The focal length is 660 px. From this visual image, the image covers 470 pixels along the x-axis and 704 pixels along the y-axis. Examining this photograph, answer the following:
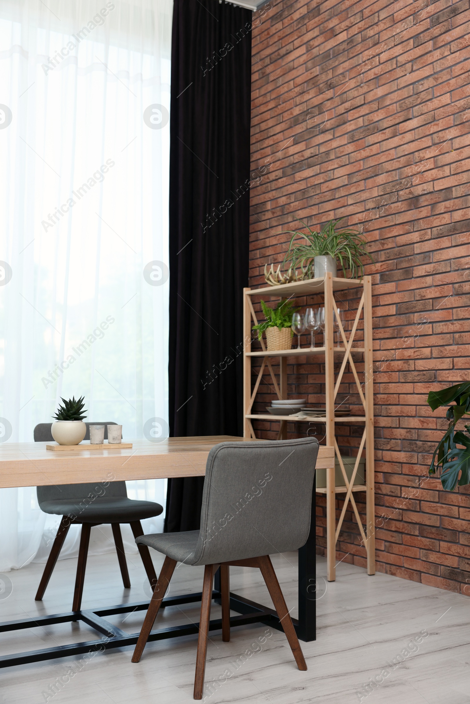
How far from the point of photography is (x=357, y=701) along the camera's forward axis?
1.93 m

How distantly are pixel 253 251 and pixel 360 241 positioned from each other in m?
1.12

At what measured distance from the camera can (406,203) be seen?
134 inches

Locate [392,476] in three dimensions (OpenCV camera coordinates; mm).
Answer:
(820, 646, 3424)

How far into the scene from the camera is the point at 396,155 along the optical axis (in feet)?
11.4

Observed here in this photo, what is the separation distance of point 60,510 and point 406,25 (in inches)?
116

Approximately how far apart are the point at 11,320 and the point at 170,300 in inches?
39.9

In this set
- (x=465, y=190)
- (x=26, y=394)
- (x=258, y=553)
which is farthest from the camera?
(x=26, y=394)

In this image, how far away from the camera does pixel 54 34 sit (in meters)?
3.91

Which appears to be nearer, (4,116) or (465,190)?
(465,190)

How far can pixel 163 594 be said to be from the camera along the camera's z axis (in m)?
2.17

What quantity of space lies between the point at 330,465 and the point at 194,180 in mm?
2614

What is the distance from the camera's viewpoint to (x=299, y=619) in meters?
2.42

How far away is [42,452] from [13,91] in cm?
251

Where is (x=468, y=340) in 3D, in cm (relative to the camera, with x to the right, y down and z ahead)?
(108, -5, 304)

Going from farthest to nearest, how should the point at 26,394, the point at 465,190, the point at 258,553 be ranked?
the point at 26,394 → the point at 465,190 → the point at 258,553

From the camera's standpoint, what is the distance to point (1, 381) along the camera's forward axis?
3.65 m

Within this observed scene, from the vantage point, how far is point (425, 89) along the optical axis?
3.31 m

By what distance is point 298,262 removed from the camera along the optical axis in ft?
13.5

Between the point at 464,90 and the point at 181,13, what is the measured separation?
2.15 m

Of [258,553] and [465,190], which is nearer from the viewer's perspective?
[258,553]

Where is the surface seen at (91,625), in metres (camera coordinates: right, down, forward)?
(-0.51, 0.98, 2.36)

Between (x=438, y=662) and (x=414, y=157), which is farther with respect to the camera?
(x=414, y=157)
